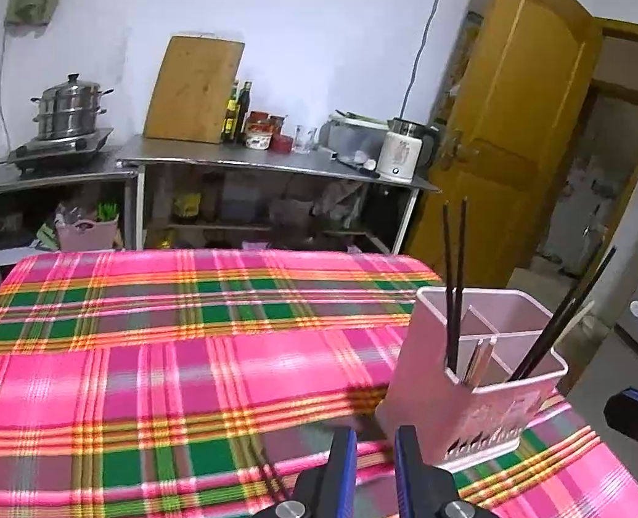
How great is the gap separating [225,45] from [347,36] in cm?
53.6

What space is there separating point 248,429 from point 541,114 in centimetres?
193.6

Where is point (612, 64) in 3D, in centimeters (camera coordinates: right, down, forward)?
(236.6, -190.5, 225.6)

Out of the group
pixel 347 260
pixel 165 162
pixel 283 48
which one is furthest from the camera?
pixel 283 48

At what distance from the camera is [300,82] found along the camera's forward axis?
1560 mm

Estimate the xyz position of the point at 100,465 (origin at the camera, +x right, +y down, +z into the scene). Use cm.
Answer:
(-18.8, 15.2, 23.9)

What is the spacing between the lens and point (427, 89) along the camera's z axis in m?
1.750

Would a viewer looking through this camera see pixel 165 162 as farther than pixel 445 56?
No

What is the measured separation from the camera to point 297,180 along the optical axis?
1.648 m

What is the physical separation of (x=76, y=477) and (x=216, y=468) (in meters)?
0.124

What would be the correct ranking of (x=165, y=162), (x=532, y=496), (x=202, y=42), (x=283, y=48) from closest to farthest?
(x=532, y=496) < (x=165, y=162) < (x=202, y=42) < (x=283, y=48)

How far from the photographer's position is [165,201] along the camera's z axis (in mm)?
1441

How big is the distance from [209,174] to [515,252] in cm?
168.2

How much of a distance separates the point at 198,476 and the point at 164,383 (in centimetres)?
11.0

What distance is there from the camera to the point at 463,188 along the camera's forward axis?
5.370 feet

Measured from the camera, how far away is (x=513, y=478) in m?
0.290

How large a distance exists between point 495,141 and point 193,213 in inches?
53.58

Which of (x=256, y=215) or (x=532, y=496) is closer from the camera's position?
(x=532, y=496)

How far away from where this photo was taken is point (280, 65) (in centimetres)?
149.7

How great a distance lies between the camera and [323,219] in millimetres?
1698

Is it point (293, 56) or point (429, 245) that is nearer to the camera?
point (293, 56)

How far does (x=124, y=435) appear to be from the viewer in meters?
0.270

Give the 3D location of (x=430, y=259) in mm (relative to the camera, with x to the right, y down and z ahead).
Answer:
(531, -8, 1770)
